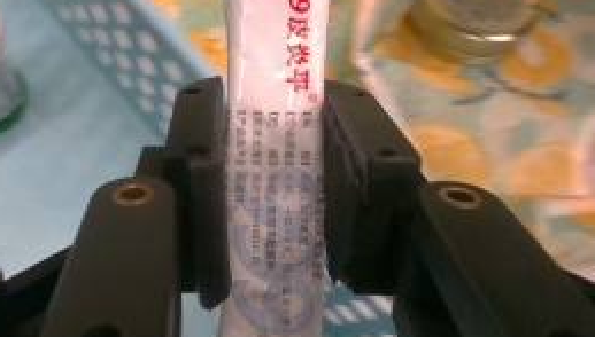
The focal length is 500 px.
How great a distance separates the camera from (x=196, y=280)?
0.086m

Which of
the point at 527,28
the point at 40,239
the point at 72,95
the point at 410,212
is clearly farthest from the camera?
the point at 527,28

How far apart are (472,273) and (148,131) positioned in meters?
0.190

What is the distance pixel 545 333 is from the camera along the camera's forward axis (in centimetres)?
5.8

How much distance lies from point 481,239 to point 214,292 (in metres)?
0.045

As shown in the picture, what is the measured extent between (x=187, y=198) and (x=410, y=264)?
0.039 meters

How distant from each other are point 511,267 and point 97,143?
197mm

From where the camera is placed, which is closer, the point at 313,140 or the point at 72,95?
the point at 313,140

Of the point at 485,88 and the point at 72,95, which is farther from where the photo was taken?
the point at 485,88

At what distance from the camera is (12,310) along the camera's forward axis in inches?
2.51

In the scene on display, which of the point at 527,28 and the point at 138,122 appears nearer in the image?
the point at 138,122

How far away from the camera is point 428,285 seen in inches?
3.23

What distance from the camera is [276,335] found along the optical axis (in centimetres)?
10.2

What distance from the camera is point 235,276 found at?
10.1 cm

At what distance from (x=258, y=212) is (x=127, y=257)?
1.53 inches

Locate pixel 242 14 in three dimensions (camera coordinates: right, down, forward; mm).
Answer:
(-10, -27, 87)

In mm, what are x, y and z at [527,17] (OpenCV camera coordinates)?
(119, -79, 276)

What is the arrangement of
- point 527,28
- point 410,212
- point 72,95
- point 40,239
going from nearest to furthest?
point 410,212
point 40,239
point 72,95
point 527,28

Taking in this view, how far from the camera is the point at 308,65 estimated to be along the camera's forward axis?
0.091 m

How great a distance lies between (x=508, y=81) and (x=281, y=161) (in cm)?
22.8

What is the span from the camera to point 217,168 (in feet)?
0.266

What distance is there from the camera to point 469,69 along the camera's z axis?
0.282 meters

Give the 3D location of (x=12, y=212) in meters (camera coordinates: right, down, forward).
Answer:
(-0.124, 0.019, 0.203)
